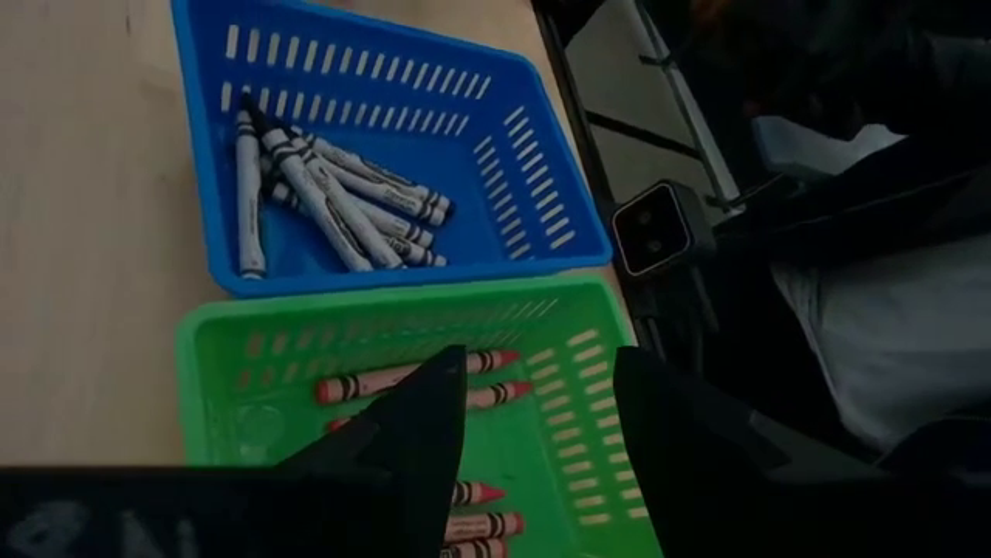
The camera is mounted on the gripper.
Figure out the three-component gripper-frame offset to the blue tray at (511, 138). Reply in plain English. 0.2 in left, 1.5 in up and 6.4 in forward to get there.
Is the green tray at (233, 351) right of the gripper or left of it? Reply in plain English. The answer is left.
how far ahead along the gripper direction is the green tray at (233, 351)
Reply in plain English. 1.1 in more.
